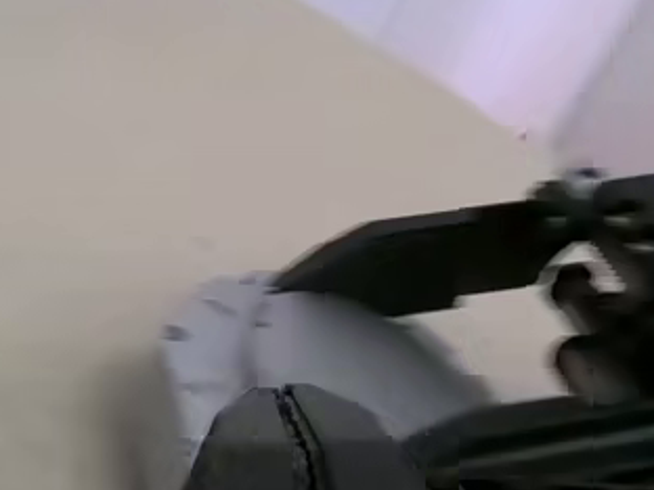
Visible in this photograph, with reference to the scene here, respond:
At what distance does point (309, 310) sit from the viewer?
7.93 inches

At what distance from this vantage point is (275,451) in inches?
2.98

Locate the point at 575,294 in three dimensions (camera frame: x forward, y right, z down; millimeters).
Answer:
(213, 60, 13)

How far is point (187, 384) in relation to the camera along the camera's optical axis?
0.574 feet

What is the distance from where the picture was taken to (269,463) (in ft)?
0.242

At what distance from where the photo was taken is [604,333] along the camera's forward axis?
19.9 cm

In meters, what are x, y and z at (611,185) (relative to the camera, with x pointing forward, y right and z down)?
(0.198, 0.063, -0.013)

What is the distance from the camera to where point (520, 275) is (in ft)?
0.713

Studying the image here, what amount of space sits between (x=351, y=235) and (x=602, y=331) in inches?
2.46

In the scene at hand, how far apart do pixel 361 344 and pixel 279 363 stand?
24 mm

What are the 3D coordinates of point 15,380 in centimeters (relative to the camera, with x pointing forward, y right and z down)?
(19.6, -7.9, 3.4)

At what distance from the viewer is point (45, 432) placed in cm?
18.7

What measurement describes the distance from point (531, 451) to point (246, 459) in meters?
0.089

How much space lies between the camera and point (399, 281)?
8.33 inches

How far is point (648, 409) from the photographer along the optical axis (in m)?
0.159
